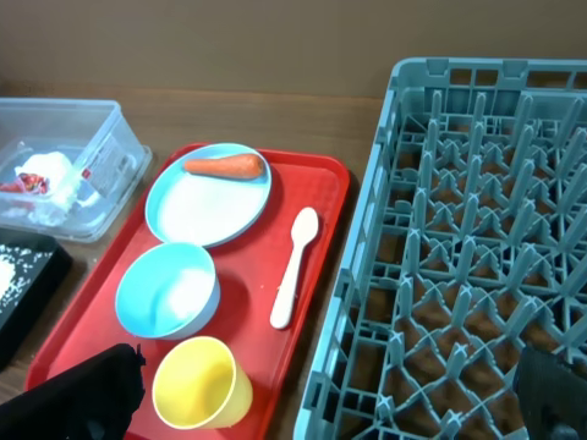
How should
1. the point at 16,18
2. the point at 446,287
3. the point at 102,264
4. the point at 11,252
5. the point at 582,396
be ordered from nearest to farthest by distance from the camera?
the point at 582,396 < the point at 446,287 < the point at 102,264 < the point at 11,252 < the point at 16,18

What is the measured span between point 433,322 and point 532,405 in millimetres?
347

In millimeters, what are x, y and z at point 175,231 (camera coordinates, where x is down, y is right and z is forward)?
(16, -162, 565)

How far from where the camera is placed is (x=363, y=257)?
409mm

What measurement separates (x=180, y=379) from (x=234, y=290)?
131 millimetres

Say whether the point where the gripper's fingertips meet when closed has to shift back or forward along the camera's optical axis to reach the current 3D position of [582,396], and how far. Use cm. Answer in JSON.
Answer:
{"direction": "back", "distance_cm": 2.8}

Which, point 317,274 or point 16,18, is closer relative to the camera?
point 317,274

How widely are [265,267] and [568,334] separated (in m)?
0.331

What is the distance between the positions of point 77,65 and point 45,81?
5.13 inches

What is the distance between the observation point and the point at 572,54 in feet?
1.559

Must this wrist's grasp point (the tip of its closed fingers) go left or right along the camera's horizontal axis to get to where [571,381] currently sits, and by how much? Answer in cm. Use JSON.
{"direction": "right", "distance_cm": 4.5}

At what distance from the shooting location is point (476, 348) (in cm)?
38.1

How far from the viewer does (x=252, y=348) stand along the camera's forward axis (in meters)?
0.444

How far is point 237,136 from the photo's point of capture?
659 millimetres

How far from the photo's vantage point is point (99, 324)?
0.510 metres

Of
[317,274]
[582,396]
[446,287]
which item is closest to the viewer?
[582,396]

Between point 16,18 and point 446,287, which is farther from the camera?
point 16,18

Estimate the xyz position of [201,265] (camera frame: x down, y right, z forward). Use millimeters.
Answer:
(56, -112, 498)

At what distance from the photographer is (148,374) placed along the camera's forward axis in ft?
1.498

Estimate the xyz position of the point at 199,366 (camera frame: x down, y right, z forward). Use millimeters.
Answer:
(143, -90, 395)

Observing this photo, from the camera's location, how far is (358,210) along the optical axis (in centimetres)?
39.5

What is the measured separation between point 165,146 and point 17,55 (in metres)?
0.439

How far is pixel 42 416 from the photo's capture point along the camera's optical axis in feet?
0.221

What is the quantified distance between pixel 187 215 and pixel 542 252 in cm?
45.6

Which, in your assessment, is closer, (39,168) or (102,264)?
(102,264)

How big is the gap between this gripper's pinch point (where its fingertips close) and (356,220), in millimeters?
302

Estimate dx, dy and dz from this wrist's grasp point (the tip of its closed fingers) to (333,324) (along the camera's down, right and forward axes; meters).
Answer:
(0.055, 0.027, 0.243)
